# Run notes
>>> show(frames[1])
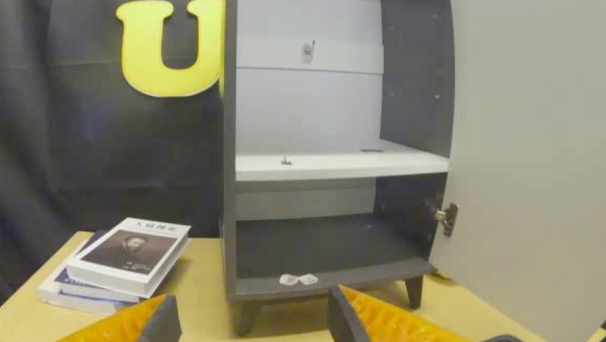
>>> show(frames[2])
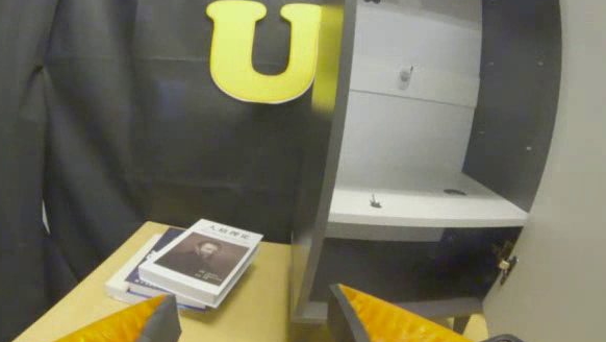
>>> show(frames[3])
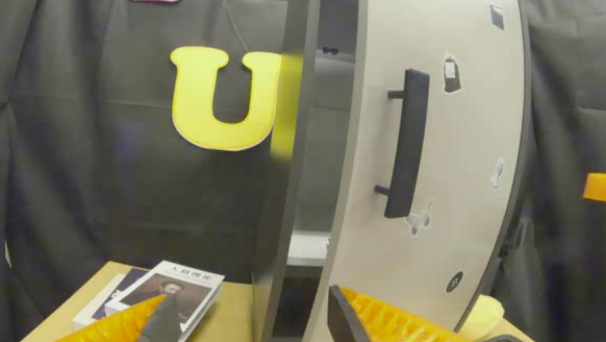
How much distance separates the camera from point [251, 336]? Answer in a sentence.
I'd estimate 69.2 centimeters.
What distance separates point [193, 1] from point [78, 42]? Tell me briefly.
Just about 40.6 centimeters.
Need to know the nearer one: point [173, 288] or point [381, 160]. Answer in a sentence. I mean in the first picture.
It looks like point [381, 160] is nearer.
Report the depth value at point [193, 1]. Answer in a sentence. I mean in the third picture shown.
That's 89.1 centimeters.
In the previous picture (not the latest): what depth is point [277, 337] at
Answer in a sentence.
It's roughly 59.0 centimeters from the lens.
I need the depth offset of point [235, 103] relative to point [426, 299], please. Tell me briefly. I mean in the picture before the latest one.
by 35.6 centimeters
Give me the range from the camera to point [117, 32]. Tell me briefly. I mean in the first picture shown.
Close to 77.1 centimeters.
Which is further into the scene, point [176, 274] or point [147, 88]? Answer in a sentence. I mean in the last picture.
Point [147, 88] lies farther out.
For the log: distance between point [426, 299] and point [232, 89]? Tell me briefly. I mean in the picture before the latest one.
Roughly 74.8 centimeters.
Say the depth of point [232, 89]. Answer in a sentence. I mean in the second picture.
Its depth is about 87.4 centimeters.
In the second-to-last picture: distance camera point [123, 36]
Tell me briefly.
Somewhere near 81.8 centimeters.
